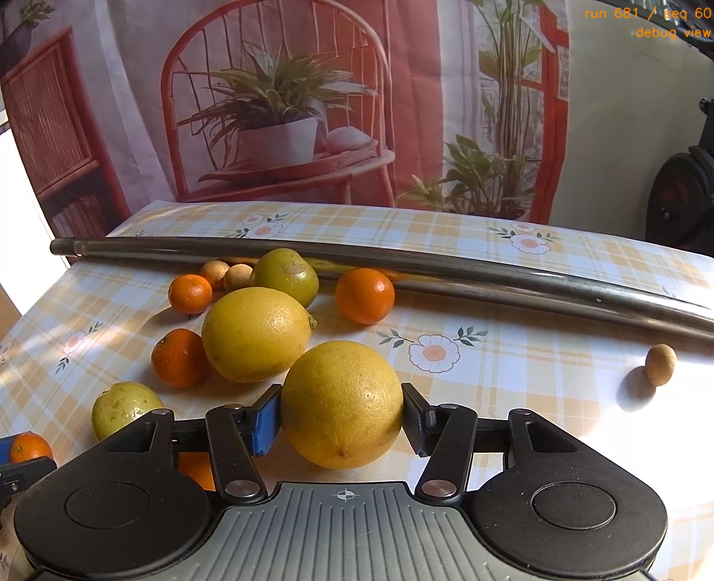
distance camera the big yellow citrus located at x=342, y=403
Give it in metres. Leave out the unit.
0.107

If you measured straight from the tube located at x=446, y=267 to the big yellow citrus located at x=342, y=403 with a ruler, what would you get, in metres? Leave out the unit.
0.141

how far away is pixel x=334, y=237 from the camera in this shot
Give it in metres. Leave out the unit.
0.314

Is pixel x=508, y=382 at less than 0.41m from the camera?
yes

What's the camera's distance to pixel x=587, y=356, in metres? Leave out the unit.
0.173

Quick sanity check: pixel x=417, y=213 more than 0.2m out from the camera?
yes

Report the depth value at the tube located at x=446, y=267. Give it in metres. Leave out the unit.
0.214

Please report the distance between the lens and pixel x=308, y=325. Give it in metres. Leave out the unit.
0.186

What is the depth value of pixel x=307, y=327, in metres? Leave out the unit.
0.186

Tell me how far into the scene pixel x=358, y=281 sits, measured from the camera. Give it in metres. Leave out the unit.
0.208

